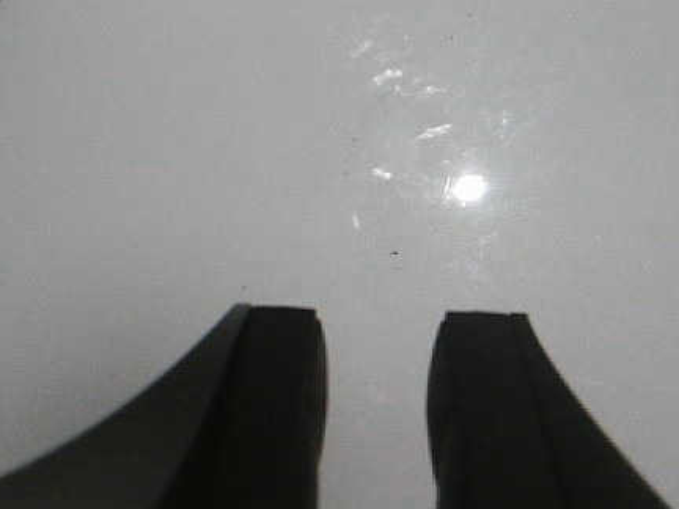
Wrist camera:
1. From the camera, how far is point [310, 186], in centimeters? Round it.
39 cm
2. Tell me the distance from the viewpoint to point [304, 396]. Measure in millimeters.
95 mm
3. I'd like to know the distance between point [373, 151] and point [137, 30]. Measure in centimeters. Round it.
18 cm
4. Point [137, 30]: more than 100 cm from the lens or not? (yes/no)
no
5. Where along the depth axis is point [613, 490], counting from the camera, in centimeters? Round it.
8 cm
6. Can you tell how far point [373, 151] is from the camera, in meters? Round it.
0.39 m
